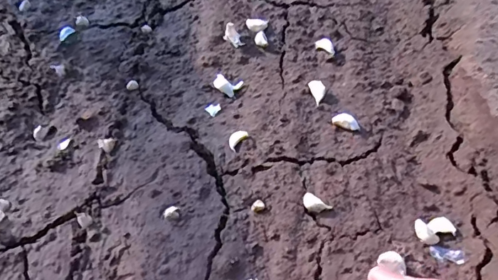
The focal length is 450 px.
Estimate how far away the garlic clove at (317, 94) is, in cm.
67.8
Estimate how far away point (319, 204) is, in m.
0.548
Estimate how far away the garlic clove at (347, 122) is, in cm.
64.3
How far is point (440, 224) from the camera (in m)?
0.542
